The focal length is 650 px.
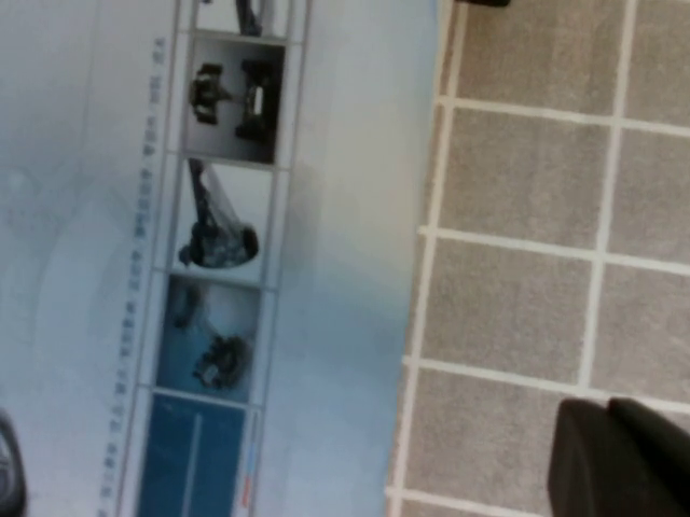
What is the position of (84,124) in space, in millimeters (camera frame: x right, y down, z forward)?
(-57, -33, 145)

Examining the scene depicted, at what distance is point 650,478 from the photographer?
3.49 inches

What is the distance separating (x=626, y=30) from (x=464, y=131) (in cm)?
5.6

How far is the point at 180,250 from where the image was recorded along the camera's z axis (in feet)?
0.467

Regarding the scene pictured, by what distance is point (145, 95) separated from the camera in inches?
5.62

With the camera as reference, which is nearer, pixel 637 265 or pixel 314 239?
pixel 314 239

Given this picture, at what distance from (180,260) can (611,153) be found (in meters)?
0.130

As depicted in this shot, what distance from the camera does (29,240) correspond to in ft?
0.480

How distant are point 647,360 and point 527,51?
0.098 meters

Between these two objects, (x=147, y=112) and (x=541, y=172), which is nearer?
(x=147, y=112)

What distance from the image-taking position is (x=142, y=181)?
143mm

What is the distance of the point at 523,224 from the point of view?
0.195m

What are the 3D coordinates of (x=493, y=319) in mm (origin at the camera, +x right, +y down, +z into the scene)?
(45, 14, 195)

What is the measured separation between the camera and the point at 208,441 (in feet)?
0.468

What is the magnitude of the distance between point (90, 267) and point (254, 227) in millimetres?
38

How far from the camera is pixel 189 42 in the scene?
14.1 centimetres

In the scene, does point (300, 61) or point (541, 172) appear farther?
point (541, 172)

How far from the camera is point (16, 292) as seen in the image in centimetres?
14.7

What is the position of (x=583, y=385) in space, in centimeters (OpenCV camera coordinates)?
(7.1, 3.3, 19.3)

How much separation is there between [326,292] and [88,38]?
77 mm

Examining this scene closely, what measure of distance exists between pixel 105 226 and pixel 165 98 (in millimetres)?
31
